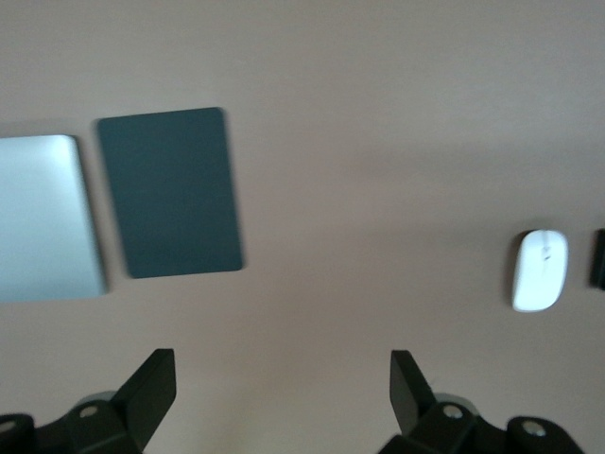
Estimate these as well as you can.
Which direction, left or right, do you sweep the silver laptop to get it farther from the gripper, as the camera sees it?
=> Left
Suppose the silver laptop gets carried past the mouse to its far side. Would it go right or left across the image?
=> Right
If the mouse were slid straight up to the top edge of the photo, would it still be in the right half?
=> Yes
